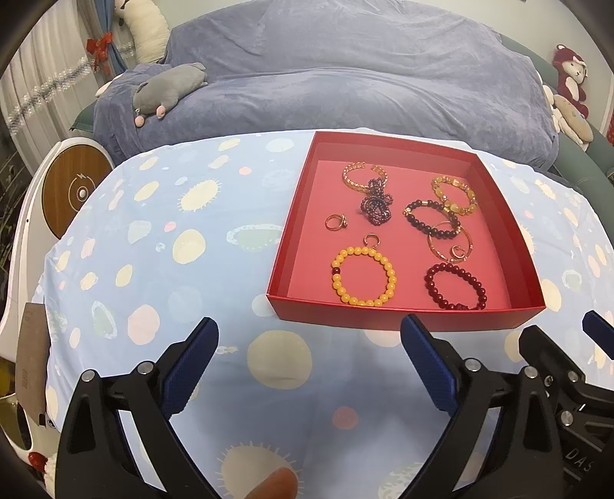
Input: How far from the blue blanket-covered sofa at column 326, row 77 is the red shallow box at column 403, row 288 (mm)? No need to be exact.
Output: about 906 mm
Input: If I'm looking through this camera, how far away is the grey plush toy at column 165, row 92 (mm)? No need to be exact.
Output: about 710 mm
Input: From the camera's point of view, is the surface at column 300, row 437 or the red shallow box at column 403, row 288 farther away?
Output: the red shallow box at column 403, row 288
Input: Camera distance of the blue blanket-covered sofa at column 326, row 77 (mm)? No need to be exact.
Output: about 755 mm
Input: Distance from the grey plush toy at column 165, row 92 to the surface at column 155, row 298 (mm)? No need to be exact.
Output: about 987 mm
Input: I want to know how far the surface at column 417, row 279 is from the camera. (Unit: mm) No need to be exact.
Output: about 206 mm
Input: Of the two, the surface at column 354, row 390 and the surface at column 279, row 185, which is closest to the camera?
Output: the surface at column 354, row 390
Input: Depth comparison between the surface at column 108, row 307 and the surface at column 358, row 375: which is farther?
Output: the surface at column 108, row 307
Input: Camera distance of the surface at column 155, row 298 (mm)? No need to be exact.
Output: about 211 mm
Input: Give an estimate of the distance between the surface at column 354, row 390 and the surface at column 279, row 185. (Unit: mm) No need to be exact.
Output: about 251 mm
